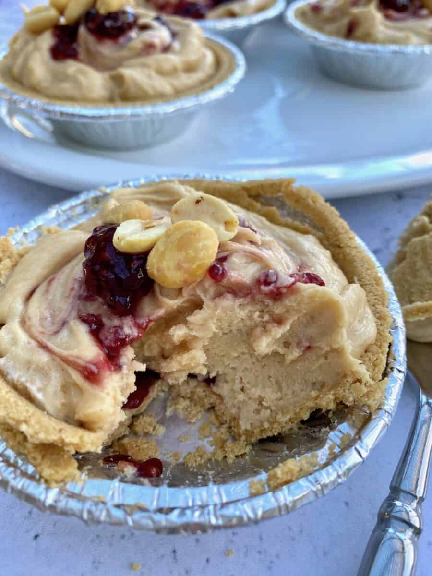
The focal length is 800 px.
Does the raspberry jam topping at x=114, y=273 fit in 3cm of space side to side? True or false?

True.

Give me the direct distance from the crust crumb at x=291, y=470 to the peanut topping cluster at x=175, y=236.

~5.4cm.

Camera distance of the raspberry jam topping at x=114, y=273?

~17.2cm.

